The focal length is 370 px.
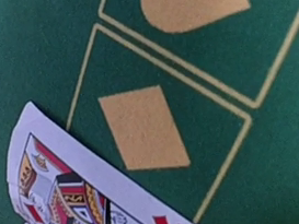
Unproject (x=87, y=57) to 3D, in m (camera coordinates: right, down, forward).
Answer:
(-0.019, -0.017, 0.115)

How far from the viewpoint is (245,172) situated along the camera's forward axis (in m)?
0.093

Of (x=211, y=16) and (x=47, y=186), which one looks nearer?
(x=211, y=16)

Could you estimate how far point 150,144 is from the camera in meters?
0.109

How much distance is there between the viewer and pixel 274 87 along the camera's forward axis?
0.083 m

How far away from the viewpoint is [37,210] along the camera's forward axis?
148 mm

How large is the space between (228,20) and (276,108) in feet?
0.079

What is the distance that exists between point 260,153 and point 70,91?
6.6 centimetres

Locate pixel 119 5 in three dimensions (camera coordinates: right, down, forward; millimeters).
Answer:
(-9, -30, 104)

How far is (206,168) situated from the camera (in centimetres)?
9.9

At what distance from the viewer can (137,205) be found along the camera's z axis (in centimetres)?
11.6

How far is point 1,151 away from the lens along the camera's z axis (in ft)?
0.526

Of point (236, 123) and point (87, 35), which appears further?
point (87, 35)

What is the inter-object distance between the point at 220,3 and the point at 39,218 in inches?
4.50

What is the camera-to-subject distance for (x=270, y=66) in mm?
83

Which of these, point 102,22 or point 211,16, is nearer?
point 211,16

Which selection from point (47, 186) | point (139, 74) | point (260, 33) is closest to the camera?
point (260, 33)

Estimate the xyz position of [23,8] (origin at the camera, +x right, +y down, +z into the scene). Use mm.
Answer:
(-47, -37, 130)

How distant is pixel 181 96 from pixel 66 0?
51 mm

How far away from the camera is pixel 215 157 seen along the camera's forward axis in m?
0.097

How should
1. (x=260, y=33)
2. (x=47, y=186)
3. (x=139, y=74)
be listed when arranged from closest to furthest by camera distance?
(x=260, y=33) < (x=139, y=74) < (x=47, y=186)

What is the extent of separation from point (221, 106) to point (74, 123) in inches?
2.17

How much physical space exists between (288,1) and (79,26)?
6.6 centimetres
